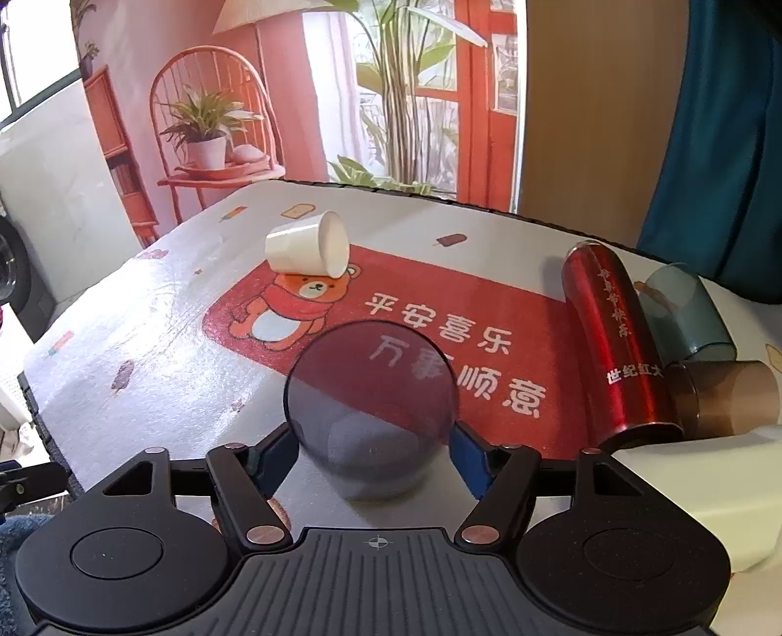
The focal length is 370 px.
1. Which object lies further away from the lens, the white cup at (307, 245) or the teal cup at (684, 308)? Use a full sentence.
As for the white cup at (307, 245) and the teal cup at (684, 308), the farther away is the white cup.
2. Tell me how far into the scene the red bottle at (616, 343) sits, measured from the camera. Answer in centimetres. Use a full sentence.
In camera coordinates, the red bottle at (616, 343) has a depth of 19.7 centimetres.
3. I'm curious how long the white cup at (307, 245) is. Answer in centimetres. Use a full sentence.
The longest measurement of the white cup at (307, 245) is around 8.6 centimetres.
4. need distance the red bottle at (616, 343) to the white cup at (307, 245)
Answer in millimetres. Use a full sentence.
The red bottle at (616, 343) and the white cup at (307, 245) sit about 264 millimetres from each other.
